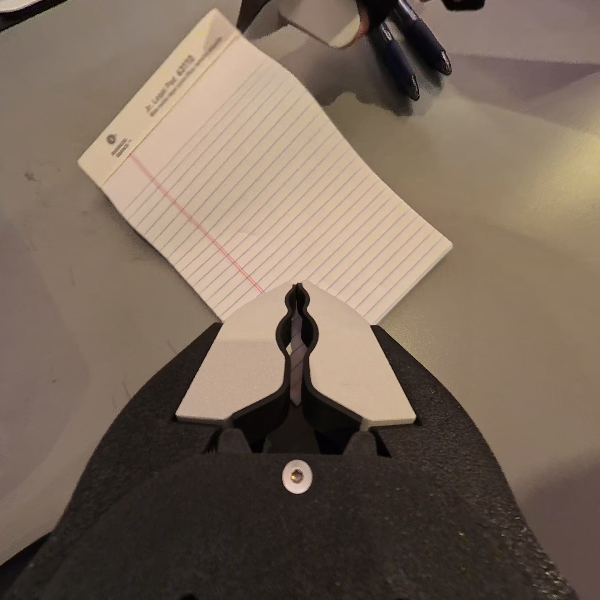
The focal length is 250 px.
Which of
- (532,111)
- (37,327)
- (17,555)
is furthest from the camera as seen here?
(532,111)

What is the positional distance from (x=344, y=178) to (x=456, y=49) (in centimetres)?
15.2

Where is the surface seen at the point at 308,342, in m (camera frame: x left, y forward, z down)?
(-0.004, 0.103, 0.017)

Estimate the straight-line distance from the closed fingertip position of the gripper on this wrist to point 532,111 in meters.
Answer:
0.212

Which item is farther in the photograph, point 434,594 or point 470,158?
point 470,158

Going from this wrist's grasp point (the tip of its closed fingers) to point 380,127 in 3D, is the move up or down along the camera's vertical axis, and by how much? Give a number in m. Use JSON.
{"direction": "up", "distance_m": 0.117}

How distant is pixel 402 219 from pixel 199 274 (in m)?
0.134

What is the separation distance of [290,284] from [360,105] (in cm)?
16.0

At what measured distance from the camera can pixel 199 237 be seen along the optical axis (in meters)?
0.163

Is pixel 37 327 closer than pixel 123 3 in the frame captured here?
Yes

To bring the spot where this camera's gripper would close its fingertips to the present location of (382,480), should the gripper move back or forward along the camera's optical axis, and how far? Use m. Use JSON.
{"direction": "back", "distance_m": 0.095}

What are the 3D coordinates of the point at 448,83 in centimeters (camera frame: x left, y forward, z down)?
(-11.2, 19.0, -16.4)

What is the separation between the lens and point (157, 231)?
0.165 m

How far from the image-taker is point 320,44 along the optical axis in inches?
8.15

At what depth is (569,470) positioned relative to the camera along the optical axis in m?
0.121

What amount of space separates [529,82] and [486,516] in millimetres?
280

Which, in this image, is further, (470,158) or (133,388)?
(470,158)

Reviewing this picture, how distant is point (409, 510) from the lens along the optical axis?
0.148 ft

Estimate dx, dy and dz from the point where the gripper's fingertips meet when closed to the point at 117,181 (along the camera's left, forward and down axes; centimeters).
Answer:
(12.4, 2.7, -7.3)

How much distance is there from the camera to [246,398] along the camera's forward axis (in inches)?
2.68

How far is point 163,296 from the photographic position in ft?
0.507

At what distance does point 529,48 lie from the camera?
19.6 cm

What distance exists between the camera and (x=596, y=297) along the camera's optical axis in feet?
0.467

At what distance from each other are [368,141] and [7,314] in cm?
26.1

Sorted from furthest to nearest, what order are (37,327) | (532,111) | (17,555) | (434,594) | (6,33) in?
(6,33) → (532,111) → (37,327) → (17,555) → (434,594)

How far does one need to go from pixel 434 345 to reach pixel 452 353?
10mm

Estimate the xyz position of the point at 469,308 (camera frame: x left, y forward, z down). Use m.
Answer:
(-0.097, 0.144, 0.005)
